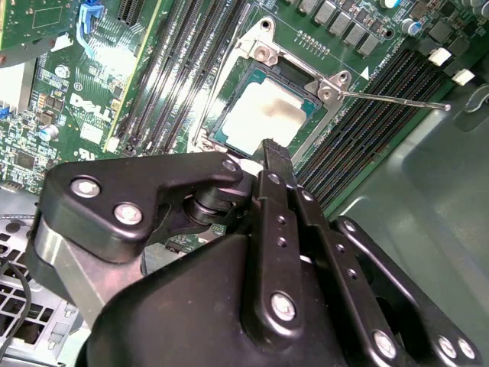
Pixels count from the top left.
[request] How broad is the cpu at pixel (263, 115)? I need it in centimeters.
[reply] 4 cm.
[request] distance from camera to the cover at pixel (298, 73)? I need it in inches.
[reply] 7 in.
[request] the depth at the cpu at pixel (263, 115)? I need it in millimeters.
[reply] 184 mm.
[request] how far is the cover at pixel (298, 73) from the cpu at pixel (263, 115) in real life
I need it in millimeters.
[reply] 31 mm.
